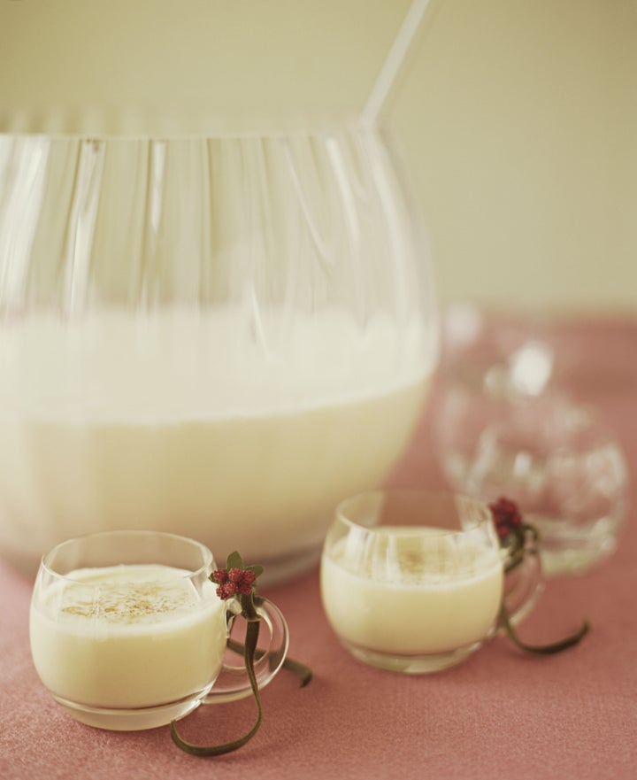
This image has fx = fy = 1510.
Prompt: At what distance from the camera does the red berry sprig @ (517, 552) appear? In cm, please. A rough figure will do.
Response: 72 cm.

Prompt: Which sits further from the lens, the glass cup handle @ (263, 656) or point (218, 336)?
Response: Point (218, 336).

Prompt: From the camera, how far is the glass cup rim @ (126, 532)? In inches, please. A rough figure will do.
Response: 26 in.

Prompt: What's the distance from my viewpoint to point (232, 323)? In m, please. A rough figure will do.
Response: 0.78 m.

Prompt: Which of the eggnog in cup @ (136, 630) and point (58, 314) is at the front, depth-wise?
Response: The eggnog in cup @ (136, 630).

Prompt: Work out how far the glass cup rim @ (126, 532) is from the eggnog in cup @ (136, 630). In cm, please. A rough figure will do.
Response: 7 cm.

